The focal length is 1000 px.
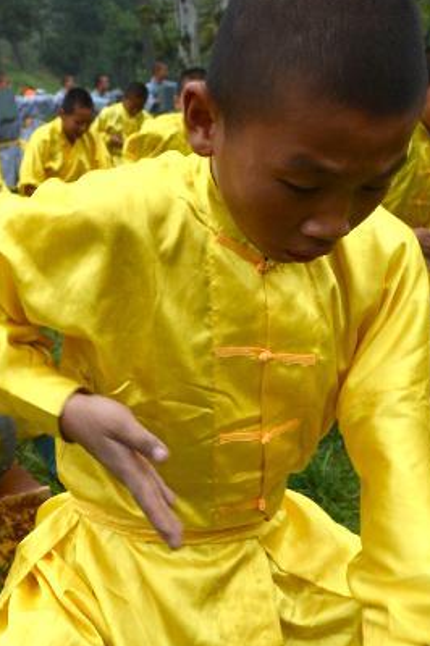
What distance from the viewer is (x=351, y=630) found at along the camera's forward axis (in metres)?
2.08

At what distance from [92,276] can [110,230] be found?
0.29 feet

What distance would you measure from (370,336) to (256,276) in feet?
0.96

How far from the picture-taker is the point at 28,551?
2.06 meters

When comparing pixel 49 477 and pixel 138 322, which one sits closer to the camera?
pixel 138 322

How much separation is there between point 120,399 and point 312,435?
0.42 metres

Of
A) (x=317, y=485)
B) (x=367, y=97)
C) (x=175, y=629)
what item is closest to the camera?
(x=367, y=97)

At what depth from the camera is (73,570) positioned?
1.98 m

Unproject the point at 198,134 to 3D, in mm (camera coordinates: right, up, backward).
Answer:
(-29, 329, -1836)

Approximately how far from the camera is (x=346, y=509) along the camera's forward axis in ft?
14.4

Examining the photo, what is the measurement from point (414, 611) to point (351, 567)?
0.17 meters

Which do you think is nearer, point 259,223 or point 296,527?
point 259,223

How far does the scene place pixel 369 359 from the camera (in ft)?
6.50

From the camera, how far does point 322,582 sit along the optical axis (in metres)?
2.07

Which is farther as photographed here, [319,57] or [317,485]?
[317,485]

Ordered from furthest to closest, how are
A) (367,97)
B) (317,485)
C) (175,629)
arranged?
1. (317,485)
2. (175,629)
3. (367,97)

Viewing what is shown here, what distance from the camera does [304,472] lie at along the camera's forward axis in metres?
4.73

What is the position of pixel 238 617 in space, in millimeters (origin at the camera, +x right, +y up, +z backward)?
(46, -581, -1931)

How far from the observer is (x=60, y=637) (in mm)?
1832

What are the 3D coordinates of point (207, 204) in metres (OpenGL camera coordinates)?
(-0.01, 0.21, -1.87)

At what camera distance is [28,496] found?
4095 mm

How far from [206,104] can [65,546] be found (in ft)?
3.04

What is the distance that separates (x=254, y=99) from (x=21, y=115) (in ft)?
73.8
